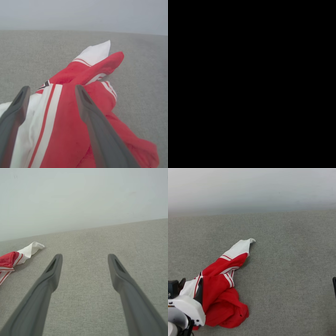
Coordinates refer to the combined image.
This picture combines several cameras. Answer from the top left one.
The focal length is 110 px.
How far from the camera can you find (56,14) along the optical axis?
1.609ft

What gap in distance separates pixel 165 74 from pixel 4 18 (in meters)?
0.618

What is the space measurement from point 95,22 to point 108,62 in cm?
45.8

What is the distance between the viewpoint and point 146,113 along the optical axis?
0.240 metres

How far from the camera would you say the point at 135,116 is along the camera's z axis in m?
0.229

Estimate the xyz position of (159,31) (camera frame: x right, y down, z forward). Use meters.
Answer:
(0.435, -0.309, 0.743)

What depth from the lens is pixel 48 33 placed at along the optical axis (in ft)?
1.160

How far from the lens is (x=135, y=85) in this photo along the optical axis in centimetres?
27.6

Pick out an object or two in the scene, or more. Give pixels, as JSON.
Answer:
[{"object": "garment", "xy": [61, 133]}]

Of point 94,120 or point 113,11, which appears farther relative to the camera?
point 113,11

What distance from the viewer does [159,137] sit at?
0.221m

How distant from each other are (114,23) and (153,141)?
0.574 meters

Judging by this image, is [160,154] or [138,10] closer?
[160,154]

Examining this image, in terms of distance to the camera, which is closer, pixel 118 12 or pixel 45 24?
pixel 45 24

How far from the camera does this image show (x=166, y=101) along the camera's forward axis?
269 mm

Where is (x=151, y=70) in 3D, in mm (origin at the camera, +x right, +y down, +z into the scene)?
(167, -34, 324)

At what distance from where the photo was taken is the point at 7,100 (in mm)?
178

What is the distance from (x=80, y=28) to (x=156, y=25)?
438 millimetres
